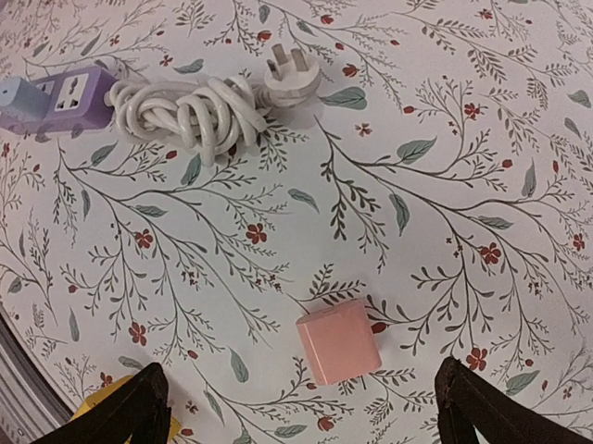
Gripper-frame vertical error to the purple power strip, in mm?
up: 84

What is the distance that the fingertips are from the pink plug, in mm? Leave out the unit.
82

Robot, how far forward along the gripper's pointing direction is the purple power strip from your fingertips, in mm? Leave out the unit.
164

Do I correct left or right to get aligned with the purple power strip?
left

